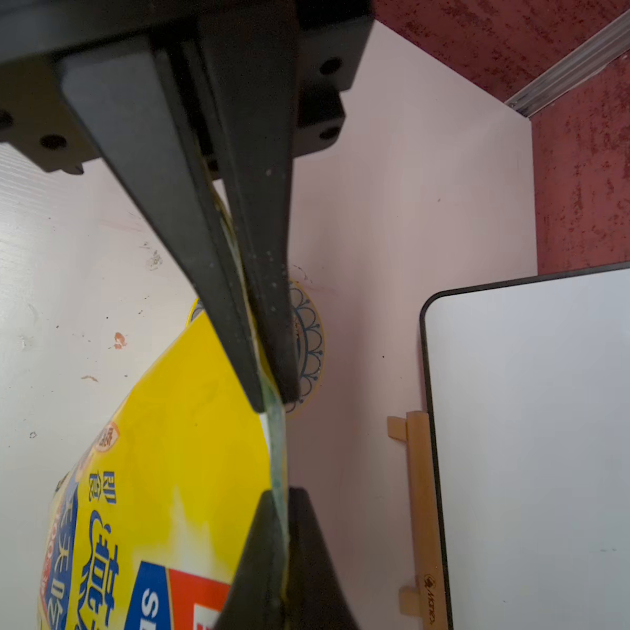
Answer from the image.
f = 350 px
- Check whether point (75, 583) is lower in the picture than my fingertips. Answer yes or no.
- Yes
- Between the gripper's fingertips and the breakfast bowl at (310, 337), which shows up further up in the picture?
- The breakfast bowl at (310, 337)
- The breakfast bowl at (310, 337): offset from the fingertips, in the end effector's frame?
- Right by 2.5 centimeters; down by 7.4 centimeters; forward by 21.0 centimeters
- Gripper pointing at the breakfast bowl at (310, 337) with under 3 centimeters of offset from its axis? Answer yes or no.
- No
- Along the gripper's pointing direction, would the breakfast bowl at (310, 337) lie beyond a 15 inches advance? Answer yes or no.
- No
